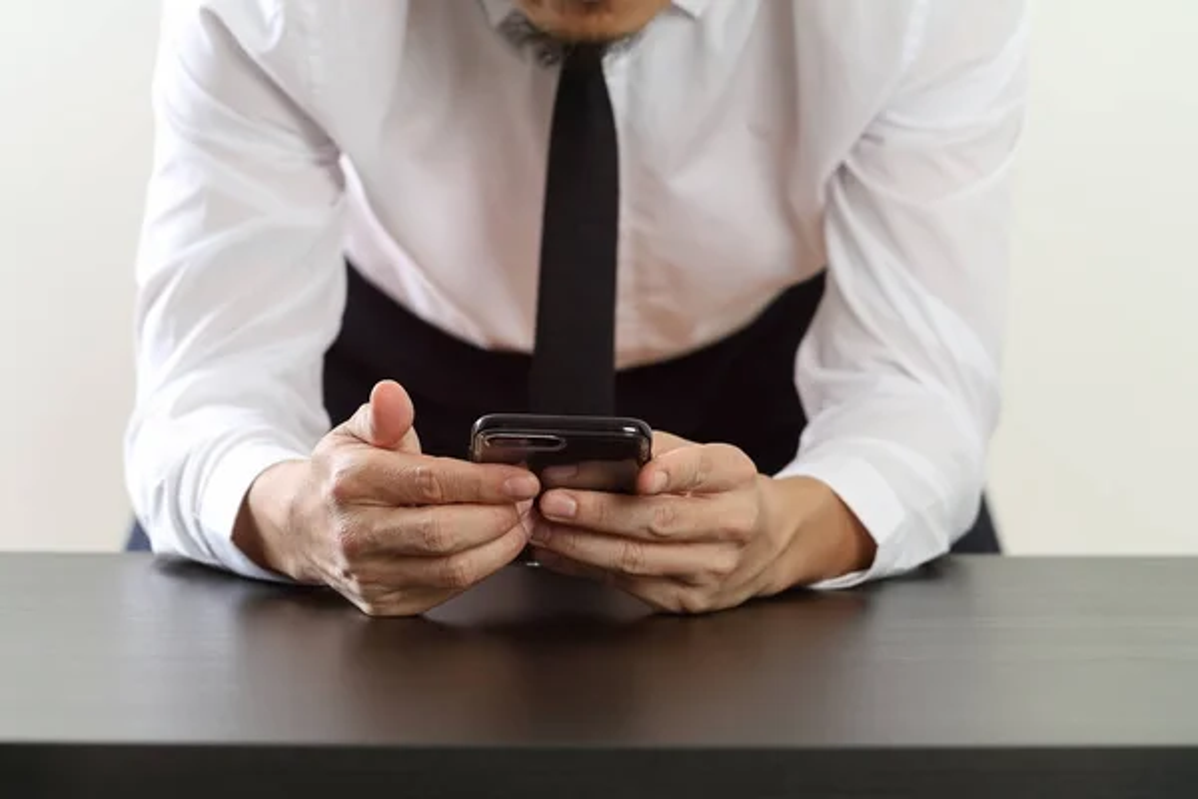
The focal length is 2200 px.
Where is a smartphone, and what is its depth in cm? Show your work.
Pixel: (568, 448)
Edges: (472, 438), (651, 456)
Size in pixels = sqrt((651 - 472)^2 + (456 - 438)^2) = 180 px
Physical size: about 7.6 cm
Distance = focal length * physical size / size in pixels = 2200 * 7.6 / 180 = 92.9 cm
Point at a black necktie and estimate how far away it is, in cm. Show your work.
Pixel: (578, 246)
Edges: (574, 410), (586, 46)
Size in pixels = sqrt((586 - 574)^2 + (410 - 46)^2) = 364 px
Physical size: about 19.7 cm
Distance = focal length * physical size / size in pixels = 2200 * 19.7 / 364 = 119.1 cm
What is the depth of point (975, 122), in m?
1.257
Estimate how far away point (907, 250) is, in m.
1.248
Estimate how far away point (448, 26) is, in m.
1.287
